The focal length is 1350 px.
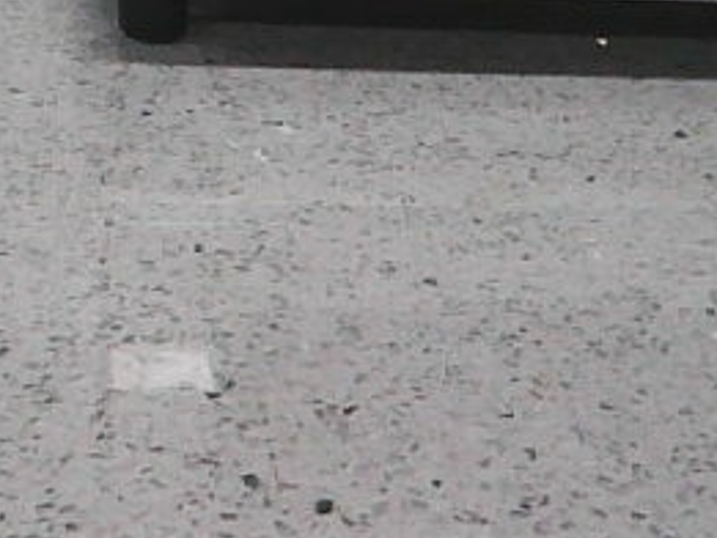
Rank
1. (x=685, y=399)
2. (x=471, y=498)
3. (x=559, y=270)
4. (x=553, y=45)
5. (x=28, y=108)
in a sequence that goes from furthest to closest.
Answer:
(x=553, y=45), (x=28, y=108), (x=559, y=270), (x=685, y=399), (x=471, y=498)

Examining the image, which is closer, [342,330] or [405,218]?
[342,330]

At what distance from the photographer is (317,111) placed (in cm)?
32.5

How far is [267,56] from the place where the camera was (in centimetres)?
35.0

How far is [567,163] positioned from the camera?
0.31m

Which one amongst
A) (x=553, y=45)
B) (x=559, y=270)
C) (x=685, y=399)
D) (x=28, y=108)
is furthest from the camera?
(x=553, y=45)

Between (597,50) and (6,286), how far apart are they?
18.8 centimetres

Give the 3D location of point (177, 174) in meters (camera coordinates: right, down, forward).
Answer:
(-0.039, -0.020, 0.292)

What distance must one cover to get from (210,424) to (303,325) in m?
0.03

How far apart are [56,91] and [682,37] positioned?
173 mm

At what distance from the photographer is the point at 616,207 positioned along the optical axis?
0.970 ft

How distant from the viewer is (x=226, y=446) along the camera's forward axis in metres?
0.22

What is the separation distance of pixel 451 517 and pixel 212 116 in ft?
0.47

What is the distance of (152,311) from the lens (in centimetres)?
24.6

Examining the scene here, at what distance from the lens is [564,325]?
0.25 meters

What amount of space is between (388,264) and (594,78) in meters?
0.11

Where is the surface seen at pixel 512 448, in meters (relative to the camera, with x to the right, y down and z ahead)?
(0.025, 0.030, 0.222)

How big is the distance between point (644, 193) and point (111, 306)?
0.404ft

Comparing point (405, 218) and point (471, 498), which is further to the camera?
point (405, 218)

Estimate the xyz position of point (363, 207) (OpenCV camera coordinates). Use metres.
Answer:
(0.001, -0.013, 0.286)

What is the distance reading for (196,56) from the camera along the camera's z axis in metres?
0.35

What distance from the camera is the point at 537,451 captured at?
222 mm
